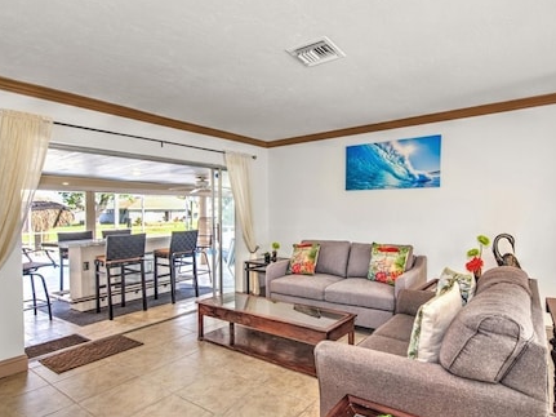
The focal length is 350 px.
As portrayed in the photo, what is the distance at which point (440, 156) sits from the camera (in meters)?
4.23

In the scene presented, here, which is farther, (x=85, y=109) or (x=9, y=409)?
(x=85, y=109)

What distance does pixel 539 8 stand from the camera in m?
2.04

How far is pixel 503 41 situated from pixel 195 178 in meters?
6.11

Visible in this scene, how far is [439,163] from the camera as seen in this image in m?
4.23

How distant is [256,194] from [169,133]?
1.79 metres

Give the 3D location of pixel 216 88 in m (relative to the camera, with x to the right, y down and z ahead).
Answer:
(-0.58, -1.14, 3.33)

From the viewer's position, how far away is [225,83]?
321cm

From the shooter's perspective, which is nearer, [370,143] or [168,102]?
[168,102]

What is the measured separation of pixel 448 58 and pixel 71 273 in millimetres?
5312

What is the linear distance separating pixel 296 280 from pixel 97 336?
7.63 feet

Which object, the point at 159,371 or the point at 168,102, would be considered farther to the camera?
the point at 168,102

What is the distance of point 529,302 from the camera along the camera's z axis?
71.7 inches

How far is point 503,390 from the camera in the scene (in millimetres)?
1381

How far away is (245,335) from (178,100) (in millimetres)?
2621

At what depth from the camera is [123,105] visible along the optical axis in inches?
151

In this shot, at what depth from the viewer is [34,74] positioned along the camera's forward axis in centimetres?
296

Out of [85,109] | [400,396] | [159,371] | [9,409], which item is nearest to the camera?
[400,396]

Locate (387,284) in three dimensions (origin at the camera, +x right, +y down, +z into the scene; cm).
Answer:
(127, 88, 394)

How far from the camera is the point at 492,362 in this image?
1.40 meters

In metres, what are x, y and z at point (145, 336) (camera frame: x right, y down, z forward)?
(-1.45, 1.40, 3.79)

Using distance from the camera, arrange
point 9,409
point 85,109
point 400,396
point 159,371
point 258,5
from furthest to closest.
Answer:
point 85,109 > point 159,371 > point 9,409 > point 258,5 > point 400,396

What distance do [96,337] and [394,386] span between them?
3381 mm
